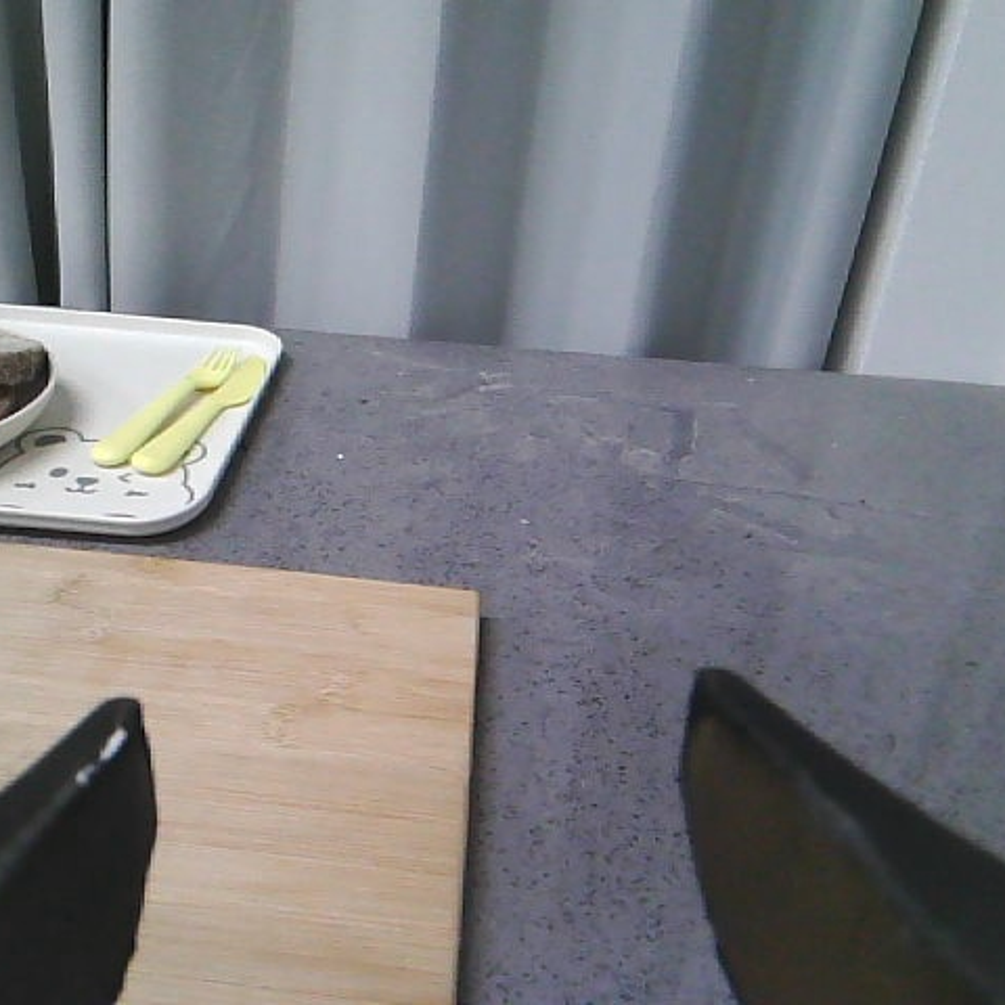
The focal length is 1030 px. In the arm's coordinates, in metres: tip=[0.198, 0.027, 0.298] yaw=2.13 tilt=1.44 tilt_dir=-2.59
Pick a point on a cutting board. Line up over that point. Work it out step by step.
Cutting board: at (308, 700)
Where the gripper would land: below the picture
Offset right in the picture ~ -0.037 m
Offset up in the picture ~ 0.213 m
Picture right, in the arm's axes = (cos(yaw), sin(yaw)) = (cos(2.13), sin(2.13)) = (-0.531, 0.848)
Picture up, in the arm's axes = (-sin(yaw), cos(yaw)) = (-0.848, -0.531)
Move = offset right * picture right + offset up * picture up = -0.037 * (-0.531, 0.848) + 0.213 * (-0.848, -0.531) = (-0.161, -0.144) m
Target = tip + move = (0.198, 0.027) + (-0.161, -0.144) = (0.037, -0.117) m
Distance to move = sqrt((-0.161)**2 + (-0.144)**2) = 0.216 m
Lined up before moving (within 0.02 m)? 0.216 >= 0.02, so no
